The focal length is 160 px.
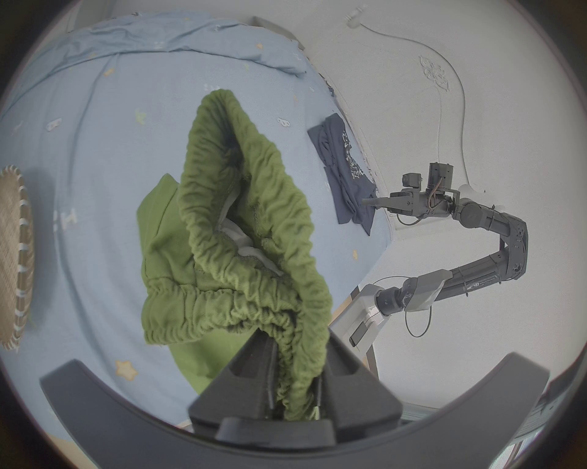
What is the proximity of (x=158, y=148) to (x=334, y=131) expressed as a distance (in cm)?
57.3

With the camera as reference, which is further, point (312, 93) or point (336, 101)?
point (336, 101)

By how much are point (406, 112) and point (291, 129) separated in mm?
625

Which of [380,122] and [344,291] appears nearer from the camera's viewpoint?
[344,291]

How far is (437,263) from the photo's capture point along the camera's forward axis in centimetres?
63.5

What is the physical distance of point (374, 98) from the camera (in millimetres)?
622

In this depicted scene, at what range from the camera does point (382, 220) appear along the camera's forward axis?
721 millimetres

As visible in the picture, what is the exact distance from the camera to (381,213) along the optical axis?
0.727m

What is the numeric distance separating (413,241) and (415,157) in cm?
42.4

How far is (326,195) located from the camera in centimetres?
47.0

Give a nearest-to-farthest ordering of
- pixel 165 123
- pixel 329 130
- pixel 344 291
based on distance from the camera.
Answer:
pixel 165 123 → pixel 344 291 → pixel 329 130

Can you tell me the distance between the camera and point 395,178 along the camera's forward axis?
703 millimetres

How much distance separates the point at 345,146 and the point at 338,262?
47.2 cm

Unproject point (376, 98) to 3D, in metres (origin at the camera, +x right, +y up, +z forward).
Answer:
(0.440, 0.721, 0.615)

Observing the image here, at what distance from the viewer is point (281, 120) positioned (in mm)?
421

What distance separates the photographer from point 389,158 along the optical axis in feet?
2.263

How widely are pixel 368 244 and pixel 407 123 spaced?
24.95 inches

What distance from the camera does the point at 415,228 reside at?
0.691m

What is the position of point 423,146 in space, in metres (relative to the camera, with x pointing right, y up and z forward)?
(0.611, 0.415, 0.550)

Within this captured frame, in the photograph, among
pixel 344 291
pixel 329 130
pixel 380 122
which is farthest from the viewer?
pixel 380 122

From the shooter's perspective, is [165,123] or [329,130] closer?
[165,123]

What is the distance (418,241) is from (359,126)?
703mm

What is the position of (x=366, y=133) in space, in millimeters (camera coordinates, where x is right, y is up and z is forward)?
(402, 558, 730)
